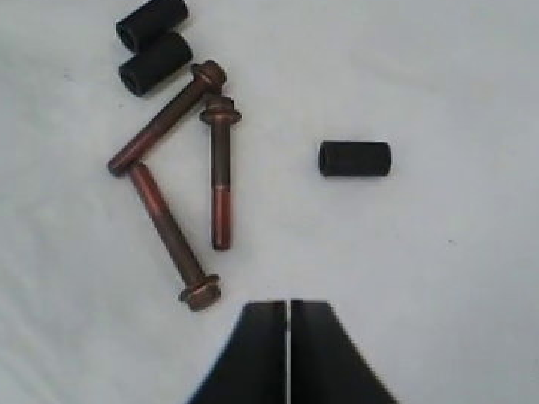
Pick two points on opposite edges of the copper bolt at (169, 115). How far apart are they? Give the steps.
Physical size ≈ 7.4 cm
Opposite edges: (112, 173), (220, 65)
Size in the image = √((220 − 112)² + (173 − 65)²) = 153 px
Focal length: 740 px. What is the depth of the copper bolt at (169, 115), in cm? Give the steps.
Distance = focal length × physical size ÷ size in the image = 740 × 7.4 ÷ 153 = 35.8 cm
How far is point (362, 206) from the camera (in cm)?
37.1
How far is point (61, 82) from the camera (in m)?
0.361
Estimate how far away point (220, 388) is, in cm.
8.8
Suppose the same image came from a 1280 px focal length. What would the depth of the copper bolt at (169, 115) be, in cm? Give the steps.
Distance = focal length × physical size ÷ size in the image = 1280 × 7.4 ÷ 153 = 61.9 cm
